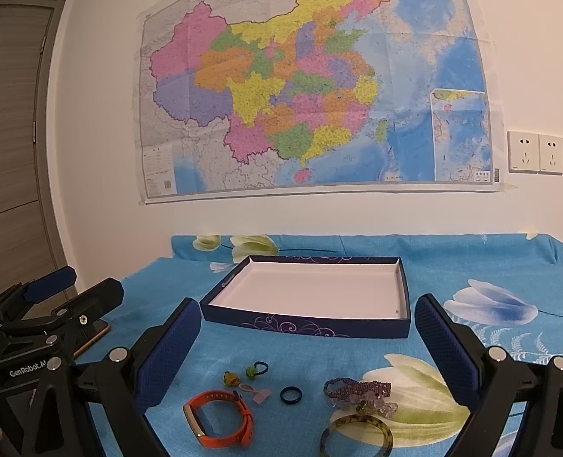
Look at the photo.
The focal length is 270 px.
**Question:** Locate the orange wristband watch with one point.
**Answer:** [219, 419]

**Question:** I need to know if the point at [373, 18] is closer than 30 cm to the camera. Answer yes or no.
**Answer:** no

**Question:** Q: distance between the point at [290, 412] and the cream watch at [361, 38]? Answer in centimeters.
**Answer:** not found

